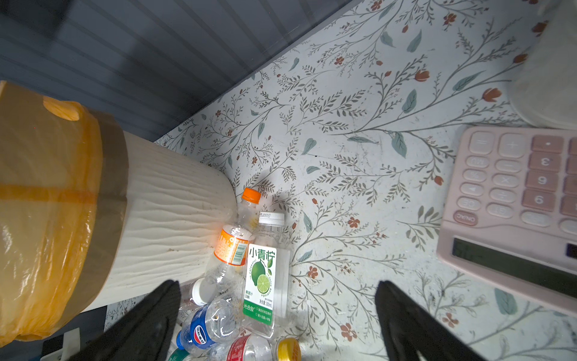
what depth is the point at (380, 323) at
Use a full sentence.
Along the camera's viewing axis, the point at (380, 323) is 9.4 cm out.
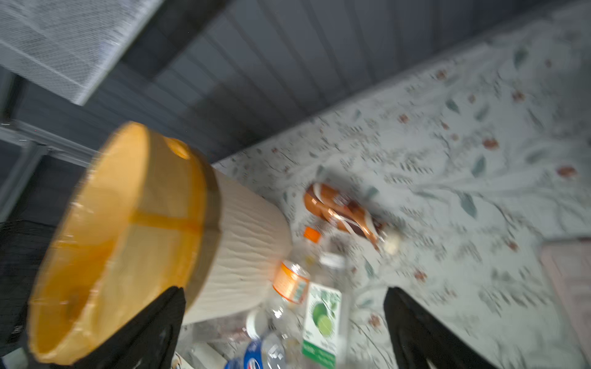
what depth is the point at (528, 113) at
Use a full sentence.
Along the camera's viewing axis, the point at (528, 113) is 28.3 cm out.
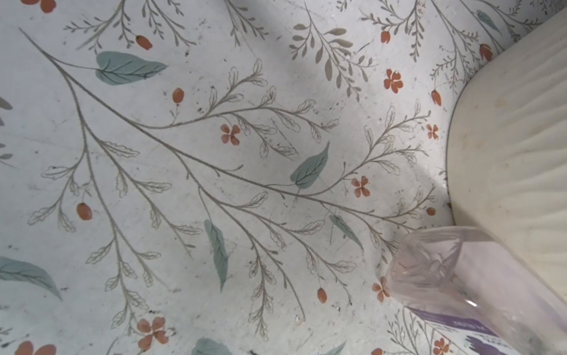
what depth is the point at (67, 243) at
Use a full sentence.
Along the camera's viewing axis, the point at (67, 243) is 14.9 cm out.
